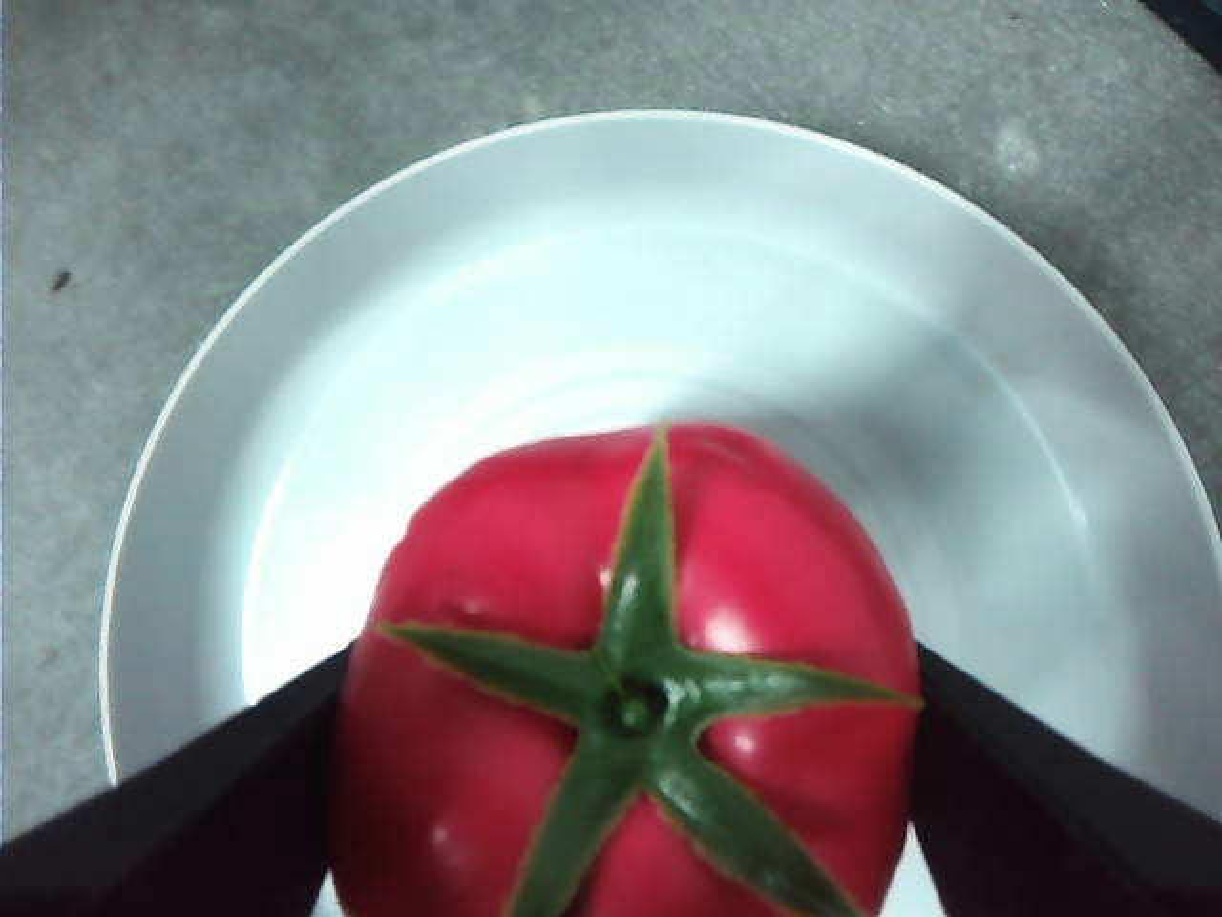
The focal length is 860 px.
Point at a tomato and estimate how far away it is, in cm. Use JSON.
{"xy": [631, 696], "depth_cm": 8.3}
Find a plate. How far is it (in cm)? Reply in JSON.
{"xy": [617, 268], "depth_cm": 15.8}
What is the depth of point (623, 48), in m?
0.16
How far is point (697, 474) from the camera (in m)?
0.09
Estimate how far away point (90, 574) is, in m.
0.18
